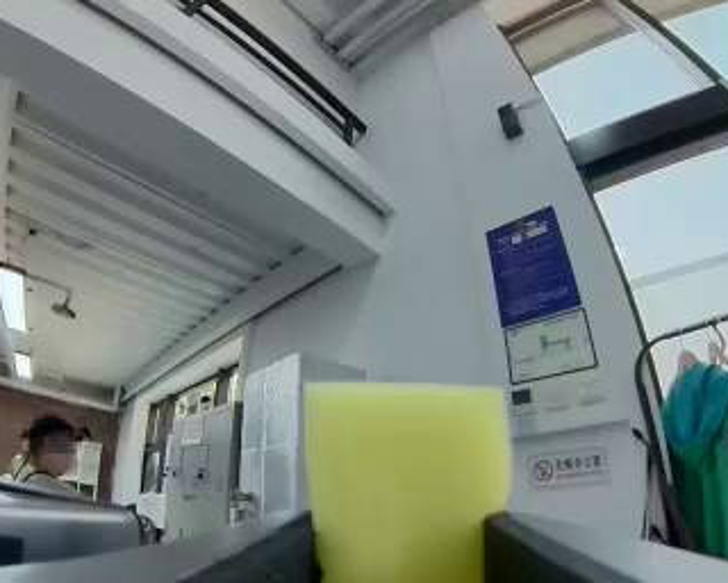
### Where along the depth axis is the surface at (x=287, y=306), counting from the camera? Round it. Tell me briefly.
It's about 2.4 meters away.

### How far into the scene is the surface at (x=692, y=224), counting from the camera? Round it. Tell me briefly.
The surface at (x=692, y=224) sits about 1.1 meters away.

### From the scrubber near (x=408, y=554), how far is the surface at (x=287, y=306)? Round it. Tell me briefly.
About 2.4 meters, straight-line.

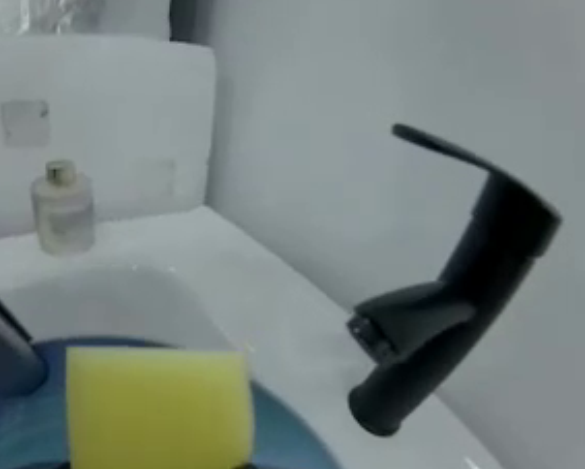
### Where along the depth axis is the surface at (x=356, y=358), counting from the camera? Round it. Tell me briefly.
It's about 0.3 meters away.

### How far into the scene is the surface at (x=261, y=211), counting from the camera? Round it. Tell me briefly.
The surface at (x=261, y=211) sits about 0.4 meters away.

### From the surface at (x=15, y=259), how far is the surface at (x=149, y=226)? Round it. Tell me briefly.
About 0.2 meters, straight-line.

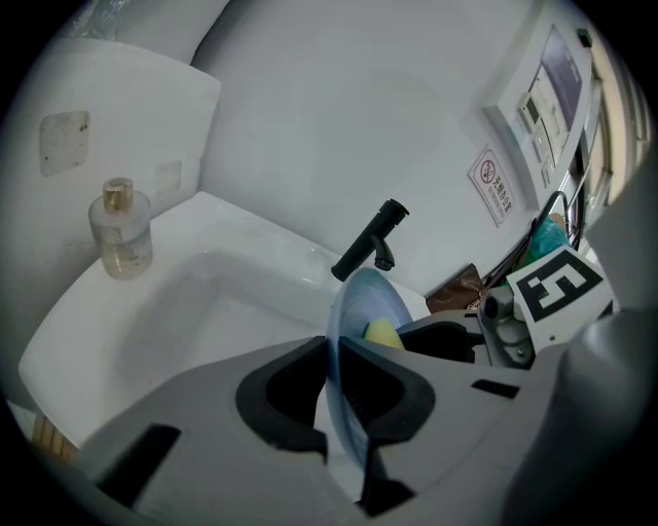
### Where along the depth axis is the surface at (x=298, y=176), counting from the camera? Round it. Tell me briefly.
It's about 0.3 meters away.

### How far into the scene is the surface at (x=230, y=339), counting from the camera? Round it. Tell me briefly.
The surface at (x=230, y=339) sits about 0.2 meters away.

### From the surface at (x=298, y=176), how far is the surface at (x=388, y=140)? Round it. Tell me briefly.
About 0.2 meters, straight-line.

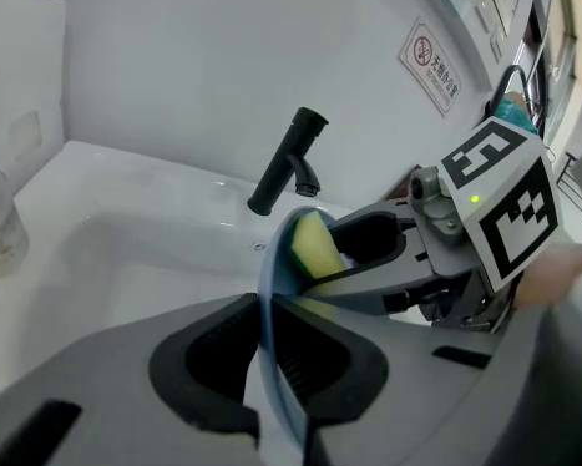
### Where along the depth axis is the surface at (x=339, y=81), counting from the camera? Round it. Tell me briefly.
It's about 0.3 meters away.

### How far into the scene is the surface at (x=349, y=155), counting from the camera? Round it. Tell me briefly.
The surface at (x=349, y=155) sits about 0.4 meters away.

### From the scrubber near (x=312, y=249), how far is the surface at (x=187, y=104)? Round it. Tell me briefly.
About 0.3 meters, straight-line.

